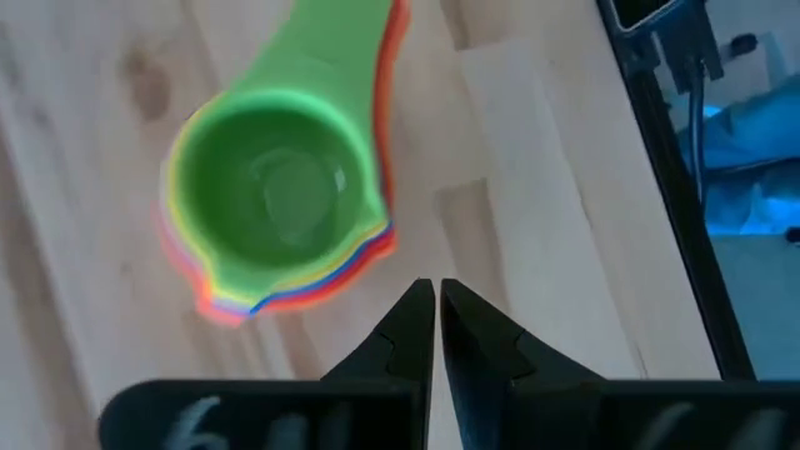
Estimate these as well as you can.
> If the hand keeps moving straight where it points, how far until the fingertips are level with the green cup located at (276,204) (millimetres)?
Still 49mm.
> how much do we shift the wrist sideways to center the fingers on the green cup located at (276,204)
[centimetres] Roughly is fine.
I'd say 6cm to the left.
